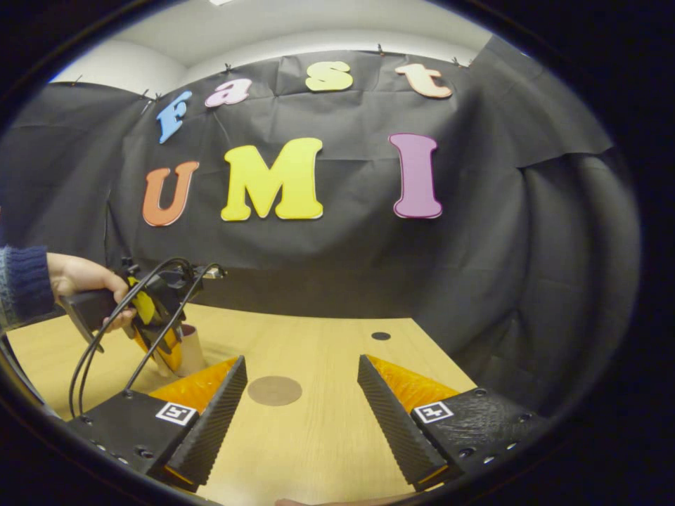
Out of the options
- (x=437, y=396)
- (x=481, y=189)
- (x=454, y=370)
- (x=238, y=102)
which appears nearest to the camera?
(x=437, y=396)

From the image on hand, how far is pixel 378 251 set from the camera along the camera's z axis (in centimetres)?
65.9

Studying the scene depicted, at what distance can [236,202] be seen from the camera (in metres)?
0.70

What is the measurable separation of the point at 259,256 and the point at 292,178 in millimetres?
304

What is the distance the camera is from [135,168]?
0.72m

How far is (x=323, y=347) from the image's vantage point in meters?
0.49

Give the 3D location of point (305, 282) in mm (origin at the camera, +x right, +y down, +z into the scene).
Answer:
(-100, 107, 698)

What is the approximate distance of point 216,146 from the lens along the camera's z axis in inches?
27.58

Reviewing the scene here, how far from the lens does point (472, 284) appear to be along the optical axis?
61.6 cm

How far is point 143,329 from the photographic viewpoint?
0.22 meters

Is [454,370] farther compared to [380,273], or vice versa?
[380,273]

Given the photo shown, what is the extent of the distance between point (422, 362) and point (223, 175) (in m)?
0.89

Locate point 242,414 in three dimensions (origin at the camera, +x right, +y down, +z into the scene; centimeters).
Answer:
(-12.4, 26.4, 21.9)

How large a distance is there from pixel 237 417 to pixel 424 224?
0.67m

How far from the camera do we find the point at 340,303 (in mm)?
699

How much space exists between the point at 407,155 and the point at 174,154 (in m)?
0.95

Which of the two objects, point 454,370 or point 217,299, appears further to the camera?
point 217,299

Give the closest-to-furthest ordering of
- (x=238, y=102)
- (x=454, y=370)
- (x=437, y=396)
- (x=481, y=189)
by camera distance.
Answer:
1. (x=437, y=396)
2. (x=454, y=370)
3. (x=481, y=189)
4. (x=238, y=102)

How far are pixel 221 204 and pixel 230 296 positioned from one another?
380 mm

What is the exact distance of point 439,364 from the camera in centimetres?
39.2

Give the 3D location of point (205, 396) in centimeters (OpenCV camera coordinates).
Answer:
(-6.2, 8.2, 7.5)

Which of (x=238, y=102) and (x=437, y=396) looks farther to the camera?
(x=238, y=102)

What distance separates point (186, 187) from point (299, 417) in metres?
0.92
